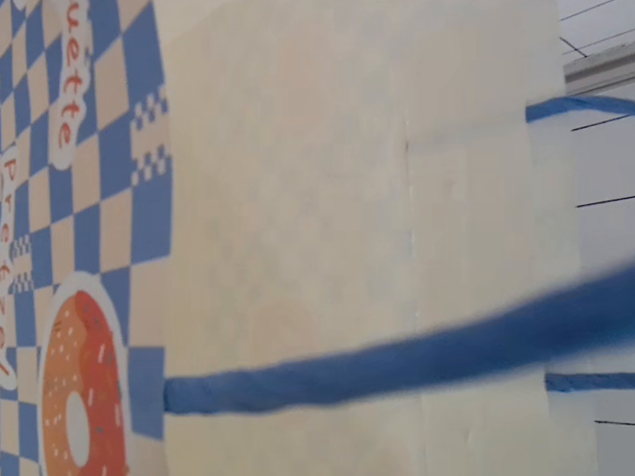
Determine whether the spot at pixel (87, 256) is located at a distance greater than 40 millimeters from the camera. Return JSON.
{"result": true}
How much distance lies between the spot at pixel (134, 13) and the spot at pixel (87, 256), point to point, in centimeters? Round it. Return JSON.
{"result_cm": 4}
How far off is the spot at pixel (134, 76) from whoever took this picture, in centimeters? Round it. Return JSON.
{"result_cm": 9}
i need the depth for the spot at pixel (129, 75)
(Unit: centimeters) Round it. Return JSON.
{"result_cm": 9}
